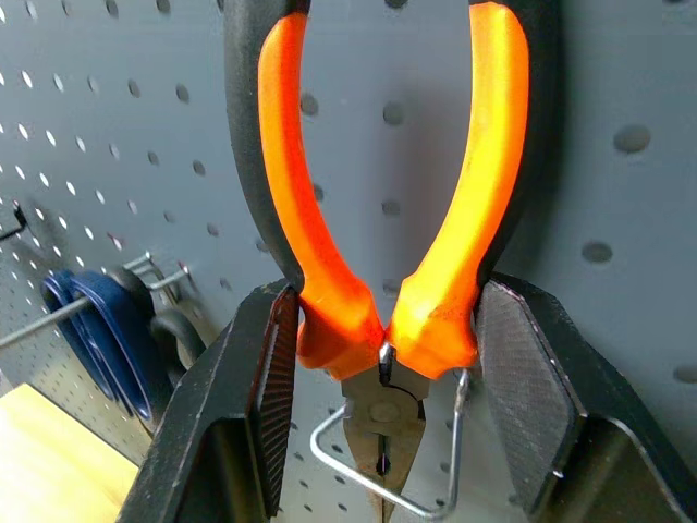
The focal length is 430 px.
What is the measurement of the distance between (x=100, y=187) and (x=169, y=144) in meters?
0.06

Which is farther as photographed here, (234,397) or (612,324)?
(612,324)

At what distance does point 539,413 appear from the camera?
6.7cm

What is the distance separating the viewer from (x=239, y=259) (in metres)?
0.16

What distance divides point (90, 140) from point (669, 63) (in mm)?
190

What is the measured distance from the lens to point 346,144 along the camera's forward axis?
0.12 metres

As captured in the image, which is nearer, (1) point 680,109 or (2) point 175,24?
(1) point 680,109

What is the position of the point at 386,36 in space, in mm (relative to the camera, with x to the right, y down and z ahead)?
(9, -50, 95)

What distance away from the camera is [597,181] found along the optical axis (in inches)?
3.44

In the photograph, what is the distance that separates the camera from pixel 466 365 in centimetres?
9.2

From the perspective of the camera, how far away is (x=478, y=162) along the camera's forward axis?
7.7 cm

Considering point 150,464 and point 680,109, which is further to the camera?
point 680,109

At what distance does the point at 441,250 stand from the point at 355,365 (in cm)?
3.2

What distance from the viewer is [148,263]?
0.20 m

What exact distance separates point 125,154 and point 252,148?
0.393 feet

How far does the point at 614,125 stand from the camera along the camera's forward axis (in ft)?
0.27

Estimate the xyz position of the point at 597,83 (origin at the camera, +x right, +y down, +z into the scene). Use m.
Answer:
(0.046, -0.033, 0.078)

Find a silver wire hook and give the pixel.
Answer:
(410, 505)
